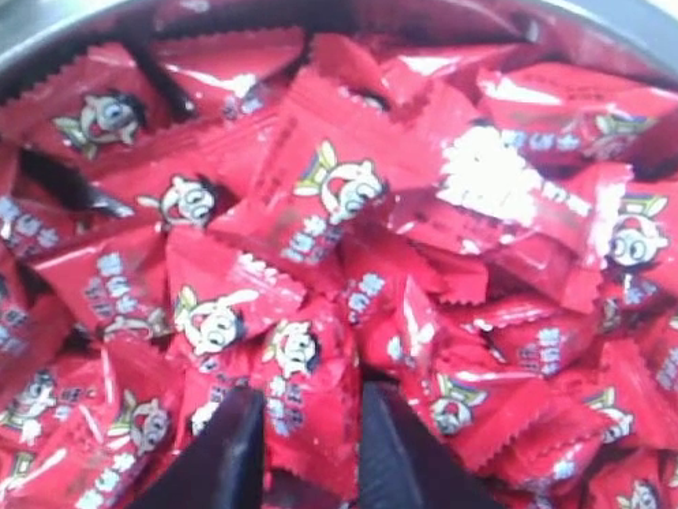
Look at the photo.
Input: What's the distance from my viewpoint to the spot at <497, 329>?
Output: Approximately 0.148 metres
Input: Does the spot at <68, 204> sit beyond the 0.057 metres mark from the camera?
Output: Yes
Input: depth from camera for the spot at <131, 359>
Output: Approximately 0.147 metres
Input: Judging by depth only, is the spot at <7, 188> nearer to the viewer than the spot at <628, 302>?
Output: Yes
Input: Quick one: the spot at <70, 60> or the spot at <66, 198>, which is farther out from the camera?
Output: The spot at <66, 198>
